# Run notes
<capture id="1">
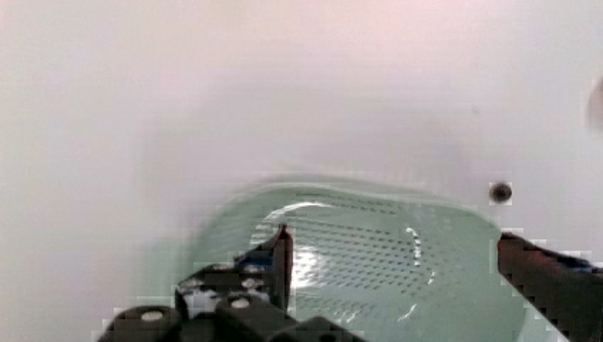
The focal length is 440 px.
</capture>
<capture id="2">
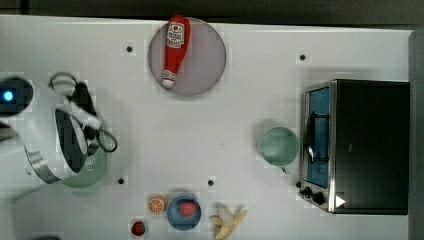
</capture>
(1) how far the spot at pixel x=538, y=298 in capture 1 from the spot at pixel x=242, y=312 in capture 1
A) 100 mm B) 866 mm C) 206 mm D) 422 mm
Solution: A
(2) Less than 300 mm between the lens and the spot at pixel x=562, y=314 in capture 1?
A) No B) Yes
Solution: B
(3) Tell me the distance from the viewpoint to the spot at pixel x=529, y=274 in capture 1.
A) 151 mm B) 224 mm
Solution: A
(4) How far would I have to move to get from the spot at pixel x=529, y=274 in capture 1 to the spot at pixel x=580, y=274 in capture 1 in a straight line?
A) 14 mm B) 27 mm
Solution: B
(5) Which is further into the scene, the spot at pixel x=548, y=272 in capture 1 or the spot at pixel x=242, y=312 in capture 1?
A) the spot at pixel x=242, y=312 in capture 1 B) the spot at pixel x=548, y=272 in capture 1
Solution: B
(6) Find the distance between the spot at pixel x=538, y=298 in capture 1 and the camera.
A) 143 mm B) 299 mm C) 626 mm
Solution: A
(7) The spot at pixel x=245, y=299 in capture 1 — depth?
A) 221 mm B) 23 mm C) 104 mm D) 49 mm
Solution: C
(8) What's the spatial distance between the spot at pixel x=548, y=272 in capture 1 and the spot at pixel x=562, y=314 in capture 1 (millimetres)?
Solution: 13 mm
